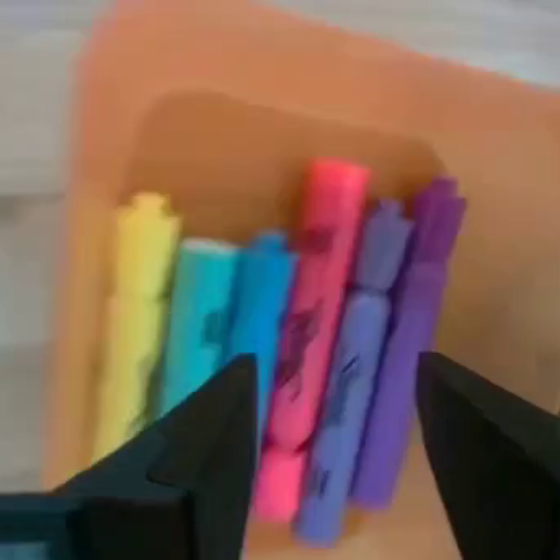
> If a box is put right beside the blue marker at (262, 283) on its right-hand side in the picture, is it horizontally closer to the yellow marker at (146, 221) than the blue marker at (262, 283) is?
no
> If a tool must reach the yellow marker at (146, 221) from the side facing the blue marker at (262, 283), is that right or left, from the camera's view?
right
